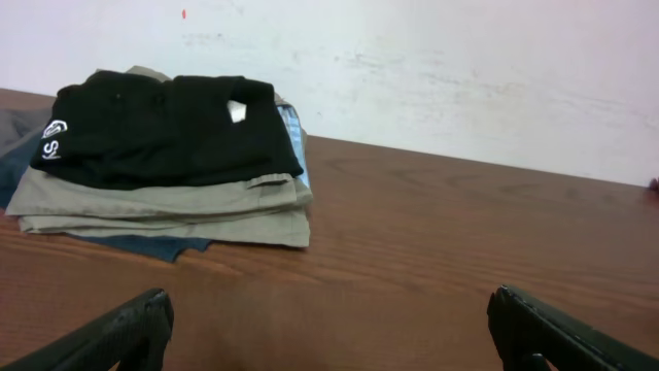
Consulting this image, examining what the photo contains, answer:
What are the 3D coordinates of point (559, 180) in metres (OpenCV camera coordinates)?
(0.444, -0.010, 0.647)

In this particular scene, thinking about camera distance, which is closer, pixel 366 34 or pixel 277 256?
pixel 277 256

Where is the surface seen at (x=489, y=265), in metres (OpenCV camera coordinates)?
(0.184, 0.092, 0.388)

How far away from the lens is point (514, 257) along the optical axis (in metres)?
0.411

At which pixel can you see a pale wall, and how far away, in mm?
(432, 71), 566 mm

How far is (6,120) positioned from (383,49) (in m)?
0.515

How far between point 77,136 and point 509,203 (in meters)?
0.566

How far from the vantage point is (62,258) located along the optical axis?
290 mm

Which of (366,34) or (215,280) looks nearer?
(215,280)

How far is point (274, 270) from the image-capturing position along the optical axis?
1.059ft

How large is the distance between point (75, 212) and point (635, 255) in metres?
0.682

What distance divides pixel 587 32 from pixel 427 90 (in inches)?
10.56

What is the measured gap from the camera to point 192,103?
1.192 feet

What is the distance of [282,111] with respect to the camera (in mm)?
451

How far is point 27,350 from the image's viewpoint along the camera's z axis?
0.223 m

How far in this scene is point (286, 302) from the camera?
294 millimetres

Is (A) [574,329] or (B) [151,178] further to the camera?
(B) [151,178]

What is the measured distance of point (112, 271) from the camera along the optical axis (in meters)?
0.287
